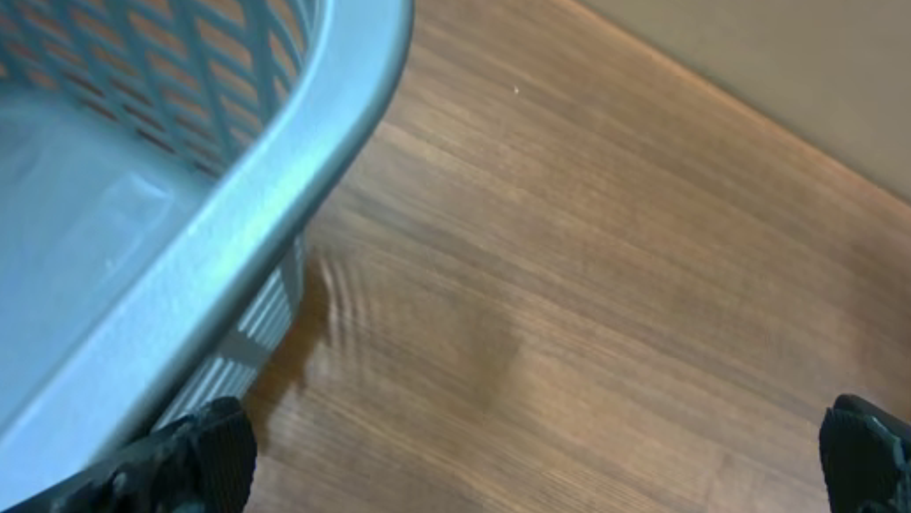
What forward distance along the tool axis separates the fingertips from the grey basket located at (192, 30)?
15.0 centimeters more.
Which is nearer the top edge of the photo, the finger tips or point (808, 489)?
The finger tips are nearer the top of the photo than point (808, 489).
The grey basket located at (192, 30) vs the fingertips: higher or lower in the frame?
The grey basket located at (192, 30) is higher in the frame.
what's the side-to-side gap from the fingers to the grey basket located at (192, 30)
12.9 centimeters left, roughly.
